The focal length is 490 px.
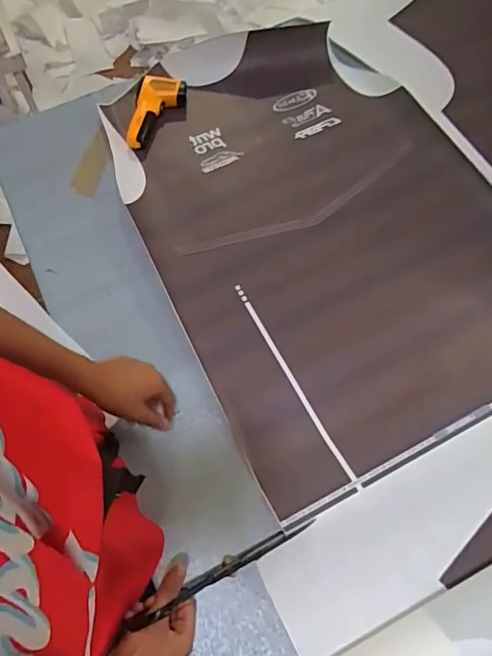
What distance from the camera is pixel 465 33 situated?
948 millimetres

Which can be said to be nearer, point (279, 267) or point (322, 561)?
point (322, 561)

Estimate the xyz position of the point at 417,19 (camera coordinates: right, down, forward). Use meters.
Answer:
(0.330, -0.602, 0.956)

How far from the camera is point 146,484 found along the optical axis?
2.114ft

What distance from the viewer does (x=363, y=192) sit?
802 mm

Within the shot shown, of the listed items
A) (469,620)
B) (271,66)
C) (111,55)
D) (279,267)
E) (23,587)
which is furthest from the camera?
(111,55)

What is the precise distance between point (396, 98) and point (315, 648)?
84.0 cm

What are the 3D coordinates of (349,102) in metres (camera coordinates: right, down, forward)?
(0.183, -0.407, 0.878)

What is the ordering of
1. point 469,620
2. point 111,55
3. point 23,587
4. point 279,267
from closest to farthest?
point 23,587
point 469,620
point 279,267
point 111,55

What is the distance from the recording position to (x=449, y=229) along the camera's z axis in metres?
0.78

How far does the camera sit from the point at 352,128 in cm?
86.1

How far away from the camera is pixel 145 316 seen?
2.325 feet

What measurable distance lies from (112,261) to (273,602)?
501 millimetres

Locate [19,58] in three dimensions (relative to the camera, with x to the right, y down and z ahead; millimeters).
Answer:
(-665, -791, 1327)

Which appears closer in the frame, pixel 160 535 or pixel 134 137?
pixel 160 535

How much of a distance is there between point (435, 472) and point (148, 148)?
654mm

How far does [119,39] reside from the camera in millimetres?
1756

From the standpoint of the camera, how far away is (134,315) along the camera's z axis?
0.71 metres

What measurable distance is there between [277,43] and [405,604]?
34.69 inches

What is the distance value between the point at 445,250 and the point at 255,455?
415 mm

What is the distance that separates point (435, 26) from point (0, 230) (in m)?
1.30

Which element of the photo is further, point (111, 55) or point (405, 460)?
point (111, 55)

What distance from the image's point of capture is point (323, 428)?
26.85 inches
